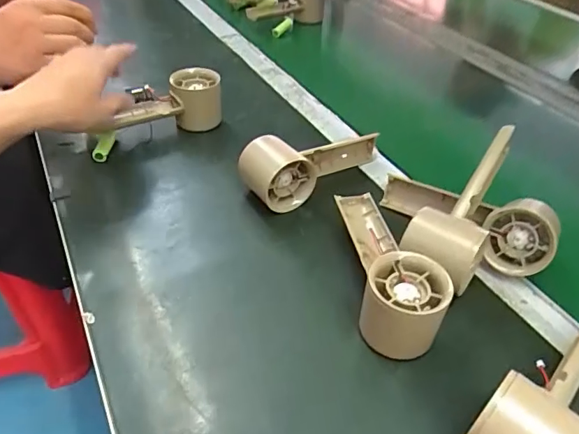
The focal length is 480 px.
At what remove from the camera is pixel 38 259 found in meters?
0.782

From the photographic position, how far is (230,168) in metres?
0.500

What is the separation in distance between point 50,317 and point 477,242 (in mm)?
958

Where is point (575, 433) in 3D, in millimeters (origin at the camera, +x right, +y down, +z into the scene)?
(153, 116, 257)

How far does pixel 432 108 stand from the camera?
130.4cm

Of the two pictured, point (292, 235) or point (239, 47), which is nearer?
point (292, 235)

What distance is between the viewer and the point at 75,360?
41.92 inches

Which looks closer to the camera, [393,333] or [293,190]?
[393,333]

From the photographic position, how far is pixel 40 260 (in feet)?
2.566

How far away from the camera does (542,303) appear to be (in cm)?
39.1

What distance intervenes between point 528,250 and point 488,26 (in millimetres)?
1399

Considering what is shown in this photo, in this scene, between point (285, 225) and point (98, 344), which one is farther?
point (285, 225)

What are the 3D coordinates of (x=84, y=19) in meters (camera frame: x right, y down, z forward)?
(-0.237, -0.229, 0.552)

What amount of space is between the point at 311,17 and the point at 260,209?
56.7 centimetres

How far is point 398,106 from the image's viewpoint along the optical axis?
4.304 feet

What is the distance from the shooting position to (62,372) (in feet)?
3.519

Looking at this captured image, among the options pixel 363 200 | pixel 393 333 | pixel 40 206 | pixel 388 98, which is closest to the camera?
pixel 393 333

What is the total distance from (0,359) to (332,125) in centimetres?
90.3

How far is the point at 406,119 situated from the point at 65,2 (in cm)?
98.7

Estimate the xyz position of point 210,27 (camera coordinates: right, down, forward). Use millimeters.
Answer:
(-138, -332, 837)

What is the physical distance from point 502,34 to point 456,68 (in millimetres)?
530

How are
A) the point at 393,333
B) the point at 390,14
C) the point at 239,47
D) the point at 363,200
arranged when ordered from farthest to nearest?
the point at 390,14, the point at 239,47, the point at 363,200, the point at 393,333

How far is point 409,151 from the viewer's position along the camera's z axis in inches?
54.71
